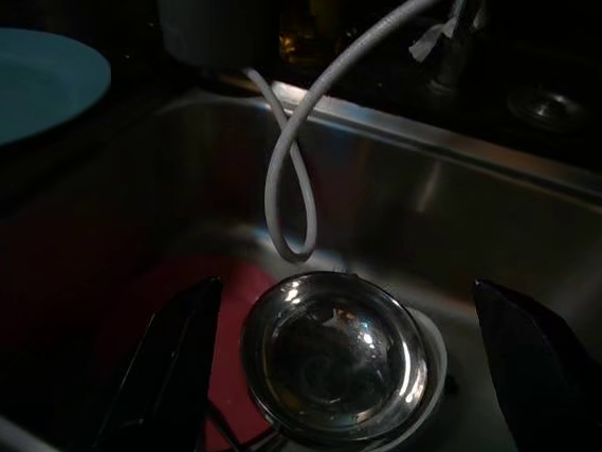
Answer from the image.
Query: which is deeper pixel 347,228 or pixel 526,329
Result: pixel 347,228
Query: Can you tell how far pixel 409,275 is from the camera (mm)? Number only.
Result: 486
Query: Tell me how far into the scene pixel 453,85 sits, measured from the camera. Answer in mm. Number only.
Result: 418
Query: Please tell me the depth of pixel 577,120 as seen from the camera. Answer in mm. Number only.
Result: 398
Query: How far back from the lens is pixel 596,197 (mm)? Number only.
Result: 373
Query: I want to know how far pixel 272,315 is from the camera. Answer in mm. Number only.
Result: 398
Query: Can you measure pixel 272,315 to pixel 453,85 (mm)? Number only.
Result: 289
